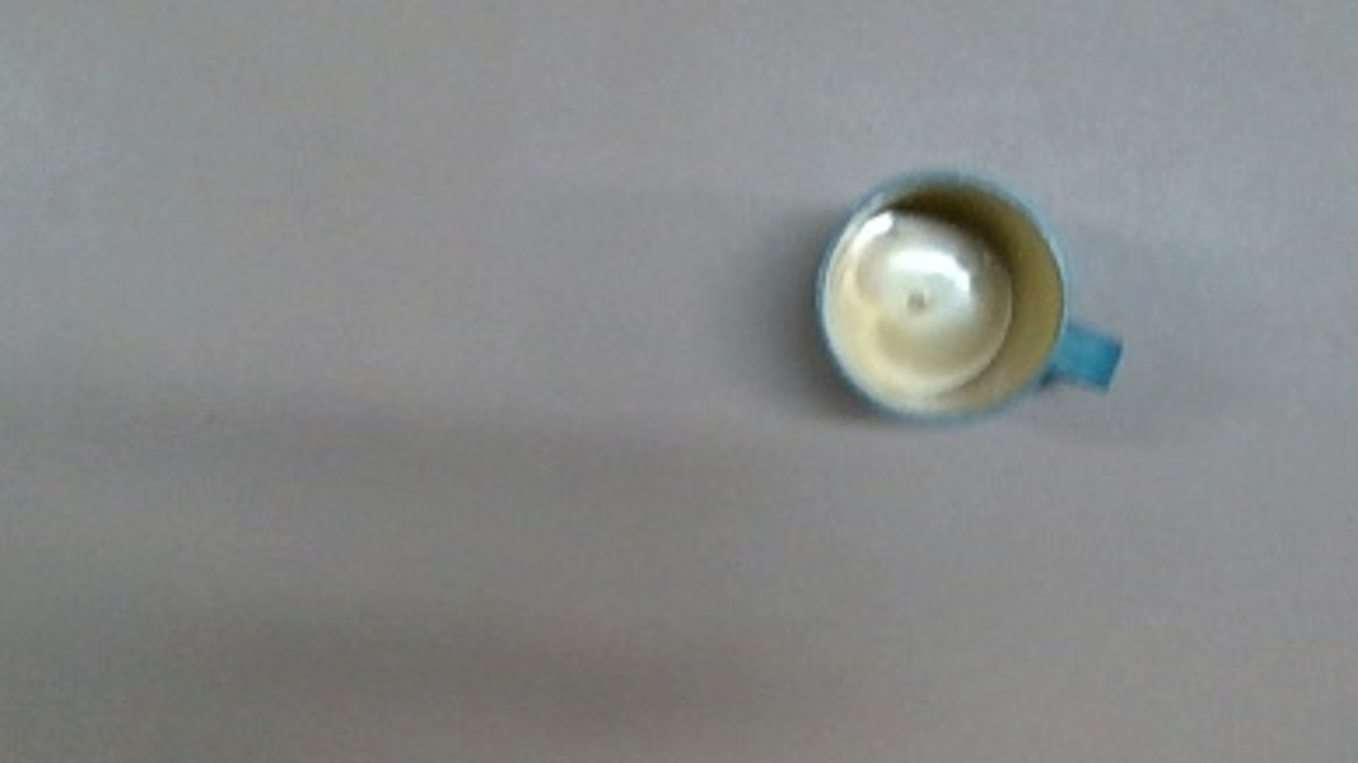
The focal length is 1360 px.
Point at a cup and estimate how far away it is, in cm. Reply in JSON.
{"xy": [946, 323], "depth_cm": 52.6}
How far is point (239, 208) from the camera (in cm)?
53.6
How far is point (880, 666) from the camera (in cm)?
56.4
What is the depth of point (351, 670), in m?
0.57
